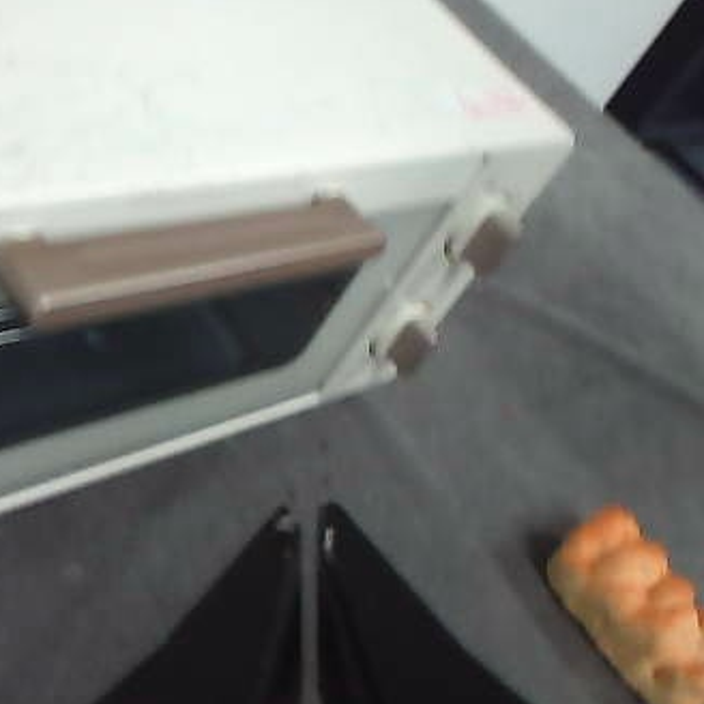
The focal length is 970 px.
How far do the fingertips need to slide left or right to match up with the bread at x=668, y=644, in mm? Right: 173 millimetres.
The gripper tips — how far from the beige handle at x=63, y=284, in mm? ~155 millimetres.
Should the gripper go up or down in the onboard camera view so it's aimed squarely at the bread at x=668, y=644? Down.
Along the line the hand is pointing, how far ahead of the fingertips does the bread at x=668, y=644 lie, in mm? ~282 millimetres.
